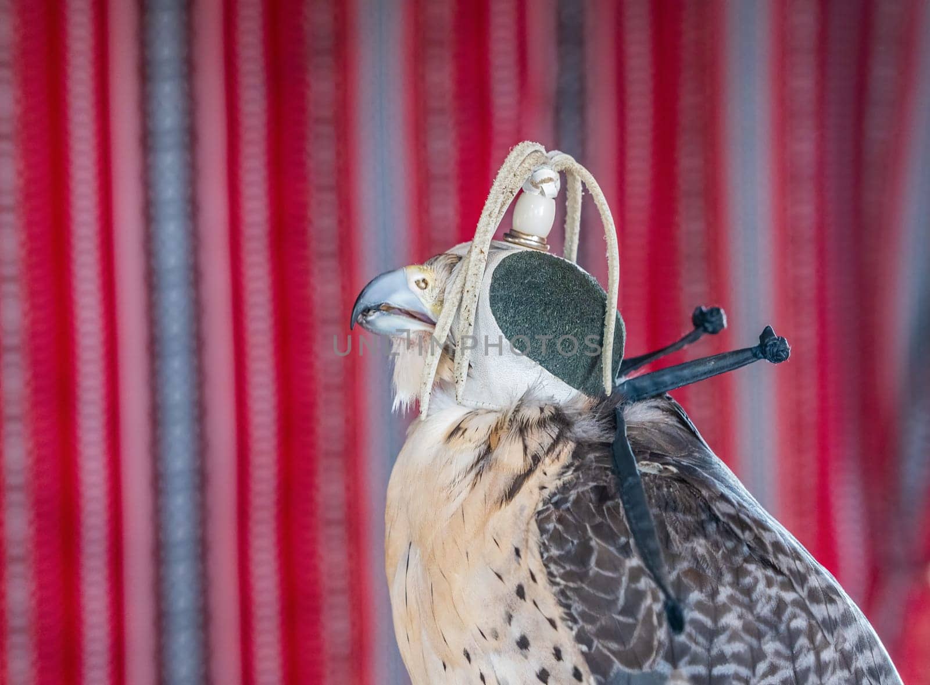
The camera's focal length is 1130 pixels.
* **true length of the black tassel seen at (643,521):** 2.3 inches
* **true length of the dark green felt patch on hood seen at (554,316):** 1.8 inches
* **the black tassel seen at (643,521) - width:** 0.2 inches
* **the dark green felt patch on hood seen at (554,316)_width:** 1.1 inches
